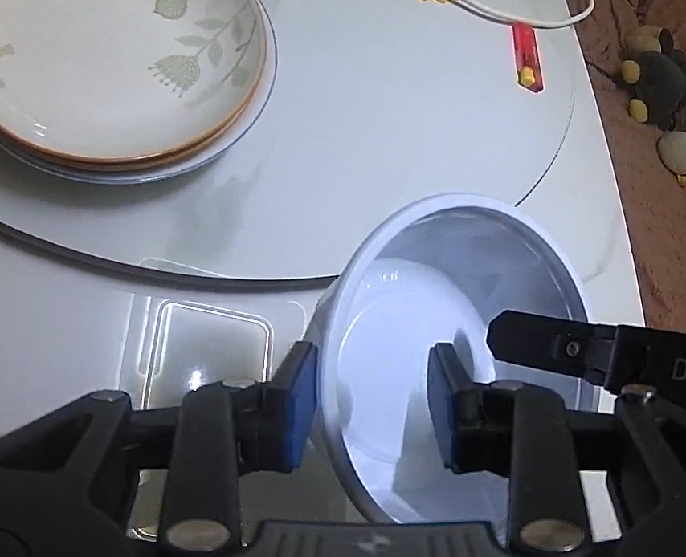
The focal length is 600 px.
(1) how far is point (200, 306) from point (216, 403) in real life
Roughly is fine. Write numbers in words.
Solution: twenty-five centimetres
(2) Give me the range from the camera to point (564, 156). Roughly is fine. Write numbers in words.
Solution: fifty-four centimetres
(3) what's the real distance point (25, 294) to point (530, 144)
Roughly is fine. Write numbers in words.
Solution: forty-one centimetres
